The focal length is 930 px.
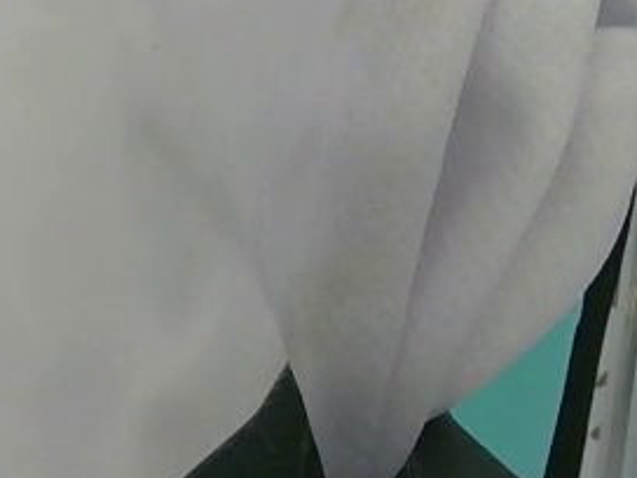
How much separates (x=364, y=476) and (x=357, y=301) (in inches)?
0.72

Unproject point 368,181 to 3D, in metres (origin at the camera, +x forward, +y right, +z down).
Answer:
(0.097, 0.005, -0.006)

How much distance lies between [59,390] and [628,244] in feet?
0.79

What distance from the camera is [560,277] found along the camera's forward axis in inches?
4.53

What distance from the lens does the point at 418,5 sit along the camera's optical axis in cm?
9.5

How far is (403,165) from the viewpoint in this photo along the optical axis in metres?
0.10

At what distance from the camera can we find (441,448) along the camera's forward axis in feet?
0.32

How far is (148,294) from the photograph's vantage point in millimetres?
238

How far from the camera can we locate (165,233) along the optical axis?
233 mm

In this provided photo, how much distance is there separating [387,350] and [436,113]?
1.00 inches

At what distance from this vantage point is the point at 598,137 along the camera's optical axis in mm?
114

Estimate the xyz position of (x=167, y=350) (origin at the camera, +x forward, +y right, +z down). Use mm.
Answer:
(235, -38, 28)

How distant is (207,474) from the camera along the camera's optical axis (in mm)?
91

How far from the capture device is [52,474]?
246mm

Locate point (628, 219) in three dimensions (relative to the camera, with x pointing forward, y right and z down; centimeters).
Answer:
(37.1, 12.7, -0.8)
